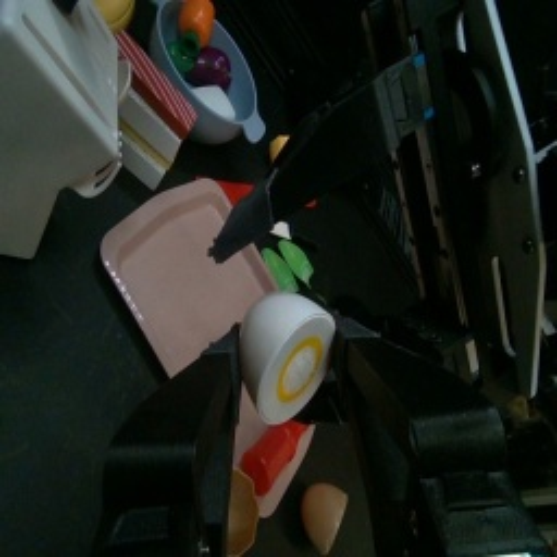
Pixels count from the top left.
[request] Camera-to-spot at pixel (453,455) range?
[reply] Around 7.2 cm.
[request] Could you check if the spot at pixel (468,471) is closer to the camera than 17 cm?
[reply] Yes.
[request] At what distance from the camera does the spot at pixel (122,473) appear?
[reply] Around 6.9 cm.
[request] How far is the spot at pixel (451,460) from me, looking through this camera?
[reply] Around 7.1 cm.
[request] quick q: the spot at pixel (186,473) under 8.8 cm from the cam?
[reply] Yes.
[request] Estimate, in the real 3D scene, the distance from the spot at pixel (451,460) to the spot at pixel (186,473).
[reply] Around 5.5 cm.
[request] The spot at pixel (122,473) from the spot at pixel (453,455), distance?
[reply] Around 6.9 cm.
